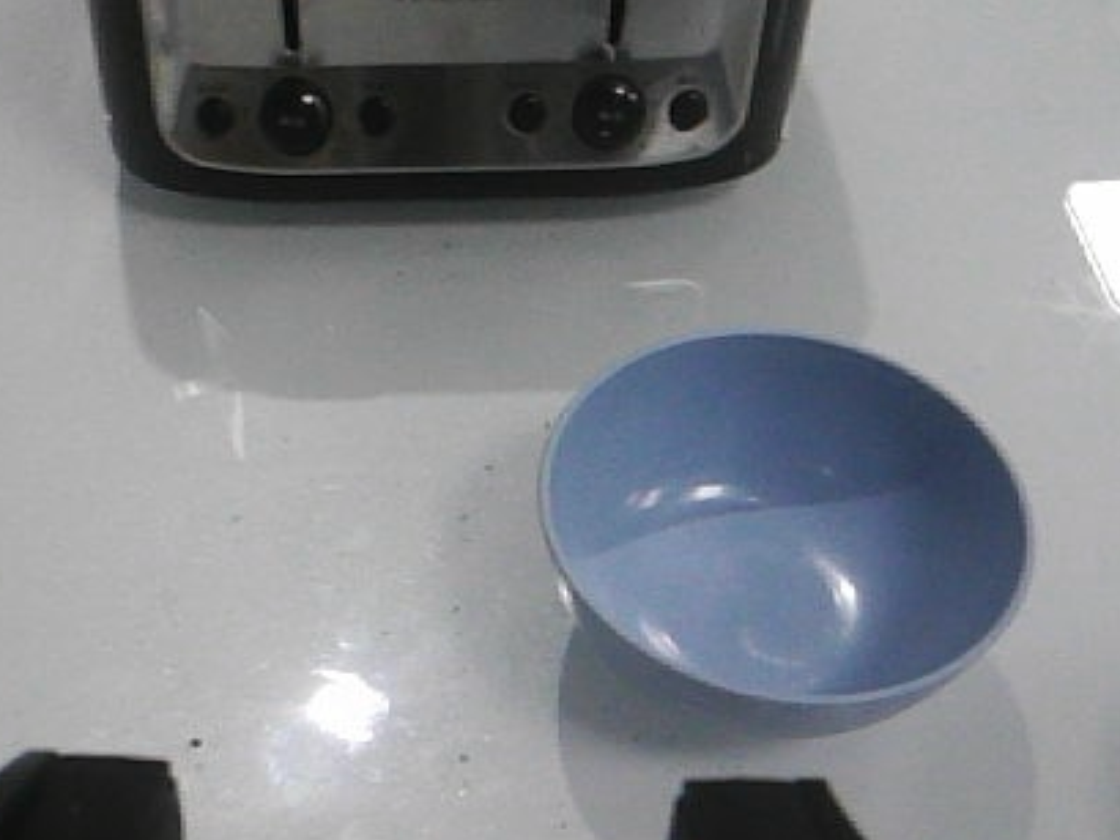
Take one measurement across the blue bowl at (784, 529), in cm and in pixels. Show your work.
Physical size ≈ 13.2 cm
Opposite edges: (550, 439), (1012, 612)
Size in the image = √((1012 - 550)² + (612 - 439)²) = 493 px
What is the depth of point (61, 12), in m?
0.627
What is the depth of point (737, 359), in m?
0.416
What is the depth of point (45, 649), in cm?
41.0
